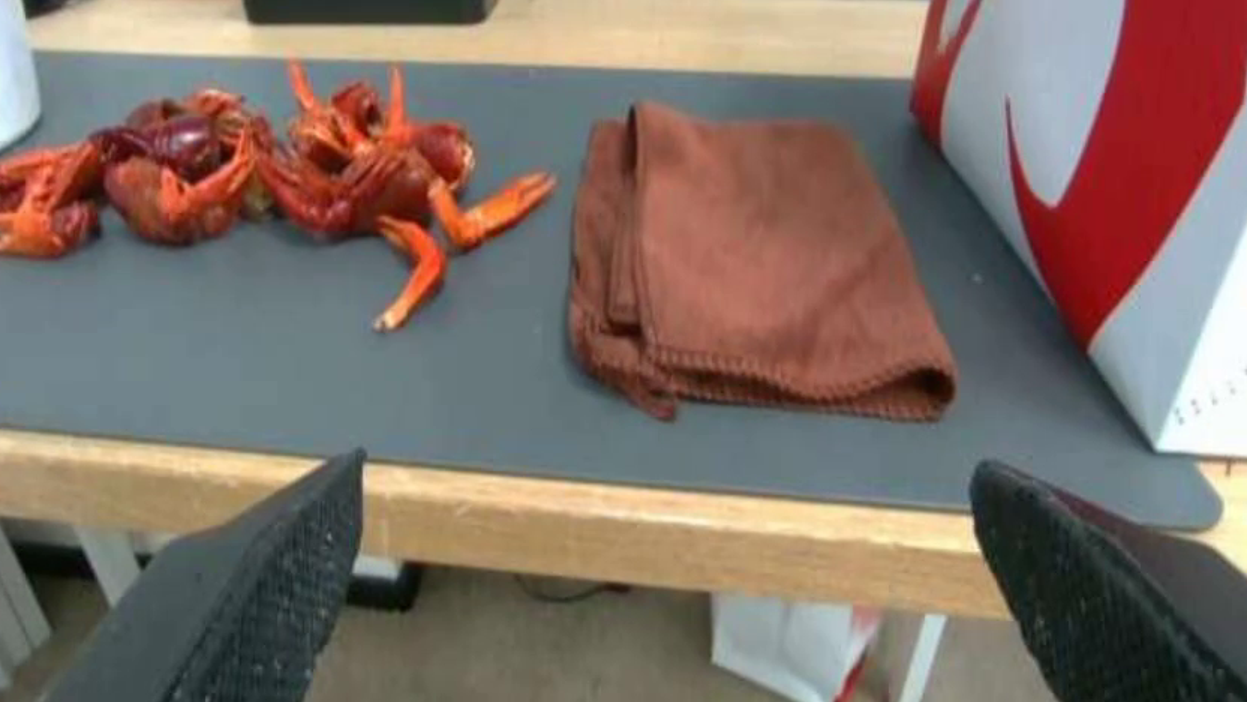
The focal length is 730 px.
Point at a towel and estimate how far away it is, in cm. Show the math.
Position in the image: (753, 261)
Endpoints: (571, 260), (915, 262)
Apparent span = √((915 - 571)² + (262 - 260)²) = 344 px
Real span ≈ 14.6 cm
Distance from the camera = focal length · real span / apparent span = 730 · 14.6 / 344 = 31.0 cm
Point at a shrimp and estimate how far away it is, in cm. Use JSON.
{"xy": [240, 170], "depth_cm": 34.4}
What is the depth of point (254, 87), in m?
0.532
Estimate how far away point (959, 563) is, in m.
0.220
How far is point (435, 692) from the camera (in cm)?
108.4
